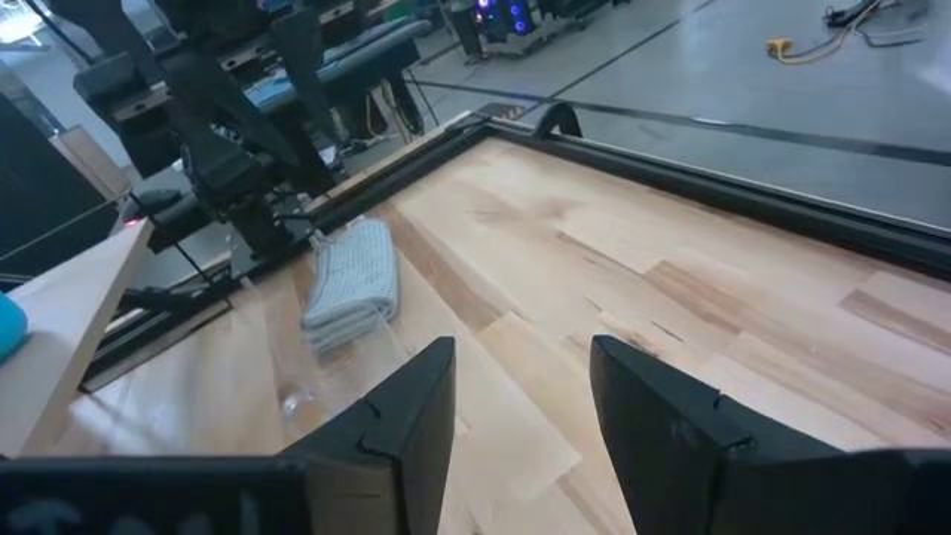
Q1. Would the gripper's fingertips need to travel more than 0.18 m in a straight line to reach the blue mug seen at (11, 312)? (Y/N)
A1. Y.

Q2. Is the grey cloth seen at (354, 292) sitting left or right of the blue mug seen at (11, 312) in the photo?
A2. Right.

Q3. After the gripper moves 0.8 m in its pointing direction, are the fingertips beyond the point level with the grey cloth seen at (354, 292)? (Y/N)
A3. Y.

